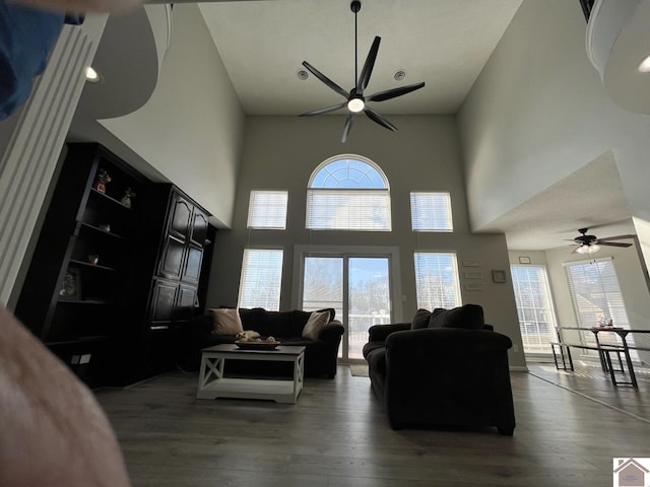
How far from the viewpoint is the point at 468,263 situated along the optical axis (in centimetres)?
465

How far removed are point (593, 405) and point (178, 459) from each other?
338cm

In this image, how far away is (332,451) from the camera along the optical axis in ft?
5.11

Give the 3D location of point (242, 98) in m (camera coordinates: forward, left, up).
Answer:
(5.40, 1.64, 2.87)

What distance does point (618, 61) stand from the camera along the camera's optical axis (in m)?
1.58

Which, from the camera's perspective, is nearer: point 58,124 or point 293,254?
point 58,124

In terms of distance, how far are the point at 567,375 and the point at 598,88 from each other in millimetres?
3648

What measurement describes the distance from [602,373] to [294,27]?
685cm

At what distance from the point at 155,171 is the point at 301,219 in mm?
2521

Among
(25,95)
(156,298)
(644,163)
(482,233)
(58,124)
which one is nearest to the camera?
(25,95)

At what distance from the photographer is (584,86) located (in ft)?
8.37

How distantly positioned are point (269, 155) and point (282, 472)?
16.8 feet

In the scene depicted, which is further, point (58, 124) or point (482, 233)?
point (482, 233)

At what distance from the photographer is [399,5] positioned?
3701 mm

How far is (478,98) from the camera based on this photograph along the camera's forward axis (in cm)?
472

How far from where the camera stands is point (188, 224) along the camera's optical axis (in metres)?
3.67

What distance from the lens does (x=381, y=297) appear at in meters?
4.66

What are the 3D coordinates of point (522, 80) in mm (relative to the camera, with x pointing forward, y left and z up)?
(3535, -2566, 2117)

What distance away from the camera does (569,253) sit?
557 cm

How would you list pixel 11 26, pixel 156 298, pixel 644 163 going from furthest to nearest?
pixel 156 298
pixel 644 163
pixel 11 26

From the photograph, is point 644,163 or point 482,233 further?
point 482,233

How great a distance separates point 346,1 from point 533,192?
349cm

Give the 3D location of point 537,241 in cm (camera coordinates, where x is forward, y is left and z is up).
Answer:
(533, -417, 3)
